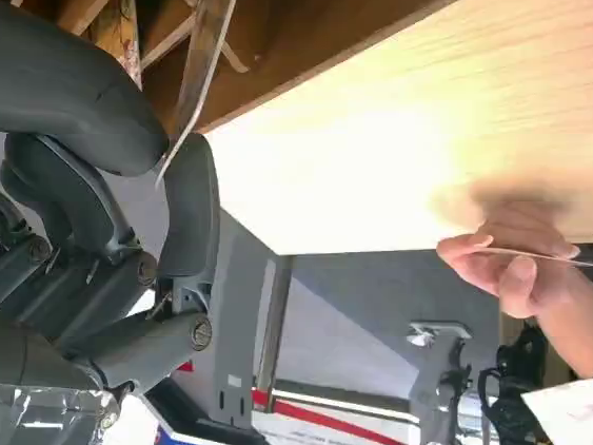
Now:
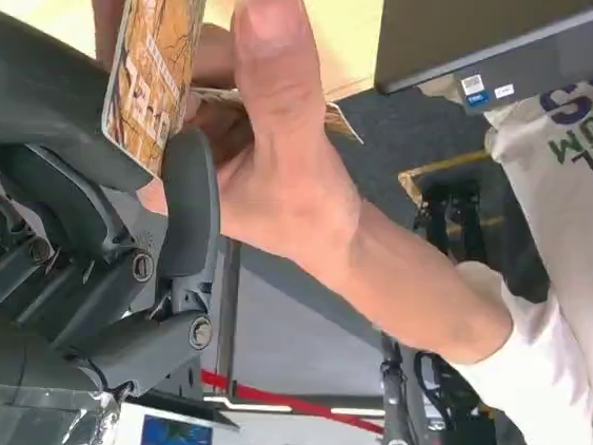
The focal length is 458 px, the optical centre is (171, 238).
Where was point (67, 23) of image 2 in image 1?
[242, 149]
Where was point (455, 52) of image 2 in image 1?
out of view
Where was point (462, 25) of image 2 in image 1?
out of view
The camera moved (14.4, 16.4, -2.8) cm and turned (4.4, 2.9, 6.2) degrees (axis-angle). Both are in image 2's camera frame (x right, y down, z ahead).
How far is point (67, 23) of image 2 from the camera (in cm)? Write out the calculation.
Same point in image 1: (242, 149)
Lens distortion: small
Without the rotation = (242, 149) rotated by (-4.4, -2.9, -6.2) degrees = (210, 180)
Disparity in y = 180 - 23 = 157 px
Pixels from centre = 180 - 238 = -58 px
Depth = (focal length * move down - pixels from centre * move ahead) / disparity = (458 * 16.4 - (-58) * (-2.8)) / 157 = (7511.2 - 162.4) / 157 = 7348.8 / 157 = 46.8 cm
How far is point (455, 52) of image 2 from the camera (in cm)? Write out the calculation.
Same point in image 1: out of view, so can't triangulate
Estimated depth: about 16.2 cm
